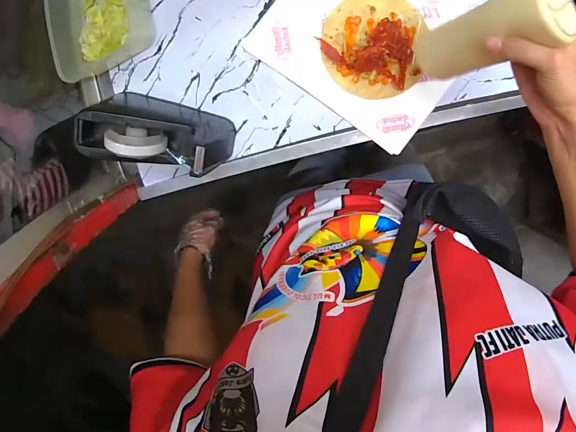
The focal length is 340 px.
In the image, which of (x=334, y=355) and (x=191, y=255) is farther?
(x=191, y=255)

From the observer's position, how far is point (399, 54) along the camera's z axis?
38.2cm

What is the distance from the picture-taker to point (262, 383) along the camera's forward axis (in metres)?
0.23

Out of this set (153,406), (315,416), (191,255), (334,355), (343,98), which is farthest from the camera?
(191,255)

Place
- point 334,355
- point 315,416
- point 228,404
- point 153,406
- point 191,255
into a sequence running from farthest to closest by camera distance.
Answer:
1. point 191,255
2. point 153,406
3. point 334,355
4. point 228,404
5. point 315,416

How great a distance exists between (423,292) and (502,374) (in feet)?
0.34

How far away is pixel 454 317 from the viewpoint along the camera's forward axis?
233 mm

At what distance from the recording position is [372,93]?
411mm

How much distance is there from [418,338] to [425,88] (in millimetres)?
323

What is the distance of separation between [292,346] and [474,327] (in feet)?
0.46

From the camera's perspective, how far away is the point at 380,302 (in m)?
0.28

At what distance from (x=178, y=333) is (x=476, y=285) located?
0.40 m

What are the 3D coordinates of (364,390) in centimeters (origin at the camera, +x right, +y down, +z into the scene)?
(4.7, 12.3, 21.3)

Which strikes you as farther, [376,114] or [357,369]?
[376,114]

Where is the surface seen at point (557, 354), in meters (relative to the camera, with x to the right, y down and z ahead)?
(0.185, 0.109, 0.176)

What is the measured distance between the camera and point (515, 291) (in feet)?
0.81

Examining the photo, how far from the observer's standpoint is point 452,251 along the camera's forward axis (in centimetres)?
31.3

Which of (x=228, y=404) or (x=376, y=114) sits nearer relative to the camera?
(x=228, y=404)

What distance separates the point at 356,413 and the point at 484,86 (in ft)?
1.42

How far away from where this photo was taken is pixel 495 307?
9.20 inches

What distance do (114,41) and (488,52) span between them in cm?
47.7

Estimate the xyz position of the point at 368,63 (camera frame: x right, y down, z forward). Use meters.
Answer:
(0.097, -0.190, 0.391)

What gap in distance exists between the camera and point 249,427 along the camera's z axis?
0.20 metres
